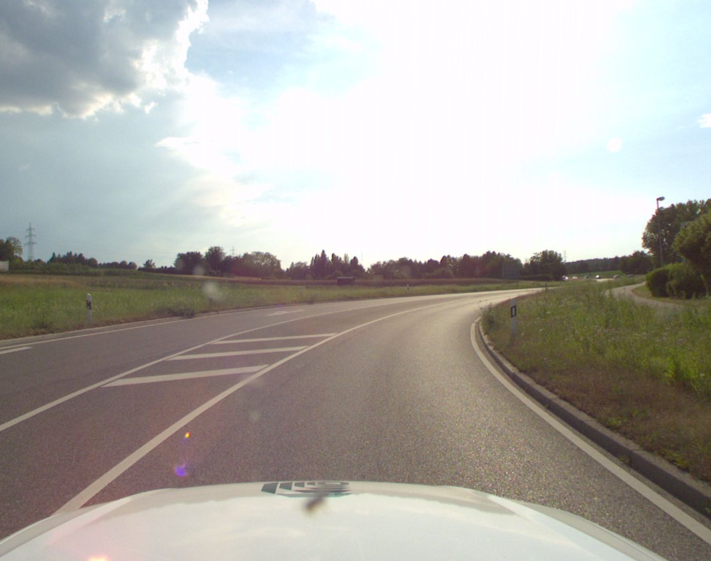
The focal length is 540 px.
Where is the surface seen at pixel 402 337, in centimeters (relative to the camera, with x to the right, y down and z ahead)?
(117, 155, 1500)

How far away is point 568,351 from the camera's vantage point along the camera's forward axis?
31.3 feet

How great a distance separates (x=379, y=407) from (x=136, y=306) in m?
18.6

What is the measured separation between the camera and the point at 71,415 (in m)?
5.70

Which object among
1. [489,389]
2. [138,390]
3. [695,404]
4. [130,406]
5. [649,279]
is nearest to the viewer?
[695,404]

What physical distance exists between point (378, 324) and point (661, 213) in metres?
40.8

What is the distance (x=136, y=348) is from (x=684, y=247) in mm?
22077

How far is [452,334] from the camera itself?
16023 mm

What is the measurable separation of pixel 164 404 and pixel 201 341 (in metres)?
7.24

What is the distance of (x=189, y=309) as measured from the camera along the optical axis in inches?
834

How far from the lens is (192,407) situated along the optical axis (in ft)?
20.5

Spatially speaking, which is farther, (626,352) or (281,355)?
(281,355)

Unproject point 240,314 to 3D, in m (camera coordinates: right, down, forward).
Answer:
(-5.40, 1.54, 24.06)

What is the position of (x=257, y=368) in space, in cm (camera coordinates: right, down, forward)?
(-180, 153, 935)

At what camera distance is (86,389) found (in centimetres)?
714

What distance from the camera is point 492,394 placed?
7661mm

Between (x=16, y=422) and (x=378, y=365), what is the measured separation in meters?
6.10

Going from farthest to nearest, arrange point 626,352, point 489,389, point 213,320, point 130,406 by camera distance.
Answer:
point 213,320 → point 626,352 → point 489,389 → point 130,406

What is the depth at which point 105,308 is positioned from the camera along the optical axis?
66.0 ft

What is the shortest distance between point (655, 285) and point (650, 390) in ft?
107

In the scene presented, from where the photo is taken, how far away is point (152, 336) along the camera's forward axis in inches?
558

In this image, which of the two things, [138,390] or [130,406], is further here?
[138,390]

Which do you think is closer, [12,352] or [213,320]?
[12,352]
